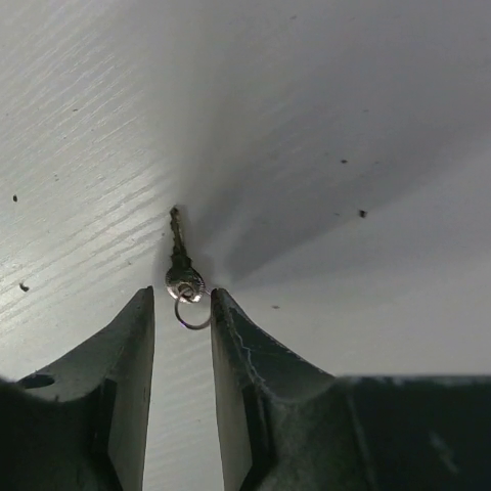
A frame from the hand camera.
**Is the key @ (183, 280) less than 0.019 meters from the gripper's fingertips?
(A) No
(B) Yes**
(B) Yes

